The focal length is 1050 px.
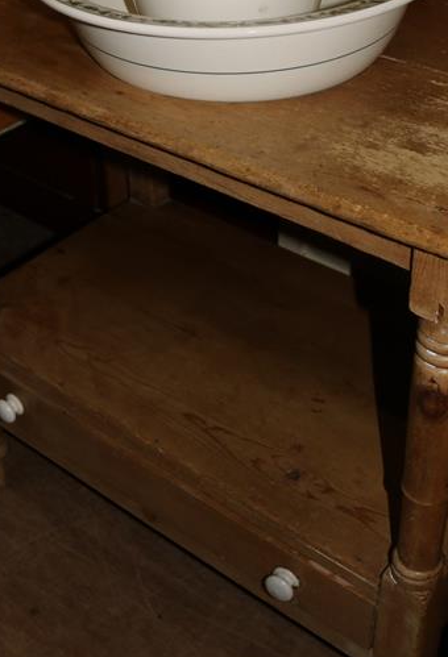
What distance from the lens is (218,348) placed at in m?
1.25

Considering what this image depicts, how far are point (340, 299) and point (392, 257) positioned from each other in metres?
0.55

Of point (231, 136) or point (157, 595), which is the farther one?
point (157, 595)

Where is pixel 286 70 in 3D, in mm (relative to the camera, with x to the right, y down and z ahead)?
(50, -207, 830)

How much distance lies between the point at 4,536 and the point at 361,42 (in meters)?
0.86

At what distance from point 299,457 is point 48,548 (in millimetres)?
449

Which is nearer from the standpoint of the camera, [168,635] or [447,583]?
[447,583]

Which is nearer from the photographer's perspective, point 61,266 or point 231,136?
point 231,136

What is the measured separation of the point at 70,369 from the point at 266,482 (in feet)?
0.95

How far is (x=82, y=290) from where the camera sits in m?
1.35

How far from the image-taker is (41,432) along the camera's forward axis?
1.28m

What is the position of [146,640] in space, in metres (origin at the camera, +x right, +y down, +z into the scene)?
(-0.09, 0.37, 1.28)

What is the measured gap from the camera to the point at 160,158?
89 centimetres

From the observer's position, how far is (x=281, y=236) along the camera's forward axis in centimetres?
152

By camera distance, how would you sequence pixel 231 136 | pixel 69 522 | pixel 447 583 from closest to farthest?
pixel 231 136 < pixel 447 583 < pixel 69 522

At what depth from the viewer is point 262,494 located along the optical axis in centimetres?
107

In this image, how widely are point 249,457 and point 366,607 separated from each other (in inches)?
7.5

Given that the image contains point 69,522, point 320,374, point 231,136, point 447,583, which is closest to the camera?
point 231,136

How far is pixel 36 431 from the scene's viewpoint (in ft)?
4.21

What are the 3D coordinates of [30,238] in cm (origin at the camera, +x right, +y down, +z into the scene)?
(-36, -17, 196)

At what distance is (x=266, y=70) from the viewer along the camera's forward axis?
0.83 metres

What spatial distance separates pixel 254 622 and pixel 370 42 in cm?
74

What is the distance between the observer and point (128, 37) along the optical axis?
82cm
